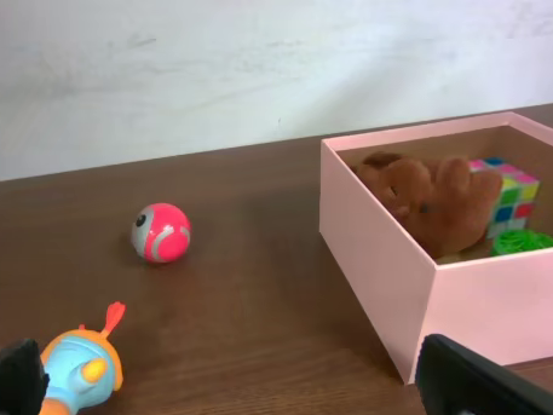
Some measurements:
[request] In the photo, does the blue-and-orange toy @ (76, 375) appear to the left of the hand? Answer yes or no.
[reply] Yes.
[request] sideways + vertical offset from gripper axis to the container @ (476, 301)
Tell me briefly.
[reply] Move the gripper 13.7cm right and 6.9cm down.
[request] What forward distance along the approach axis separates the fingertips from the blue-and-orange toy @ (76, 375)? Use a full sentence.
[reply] The gripper's remaining advance to be level with the blue-and-orange toy @ (76, 375) is 10.2cm.
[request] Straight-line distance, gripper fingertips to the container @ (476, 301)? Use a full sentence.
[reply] The gap from the gripper tips to the container @ (476, 301) is around 18.8cm.
